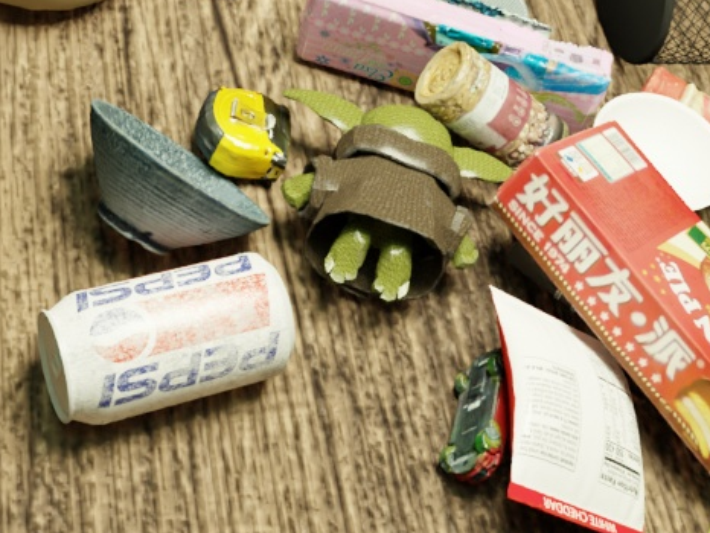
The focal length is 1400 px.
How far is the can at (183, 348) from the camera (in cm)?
83.3
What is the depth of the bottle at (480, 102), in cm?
101.1
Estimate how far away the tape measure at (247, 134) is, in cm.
96.7
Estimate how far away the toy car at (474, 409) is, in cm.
88.4
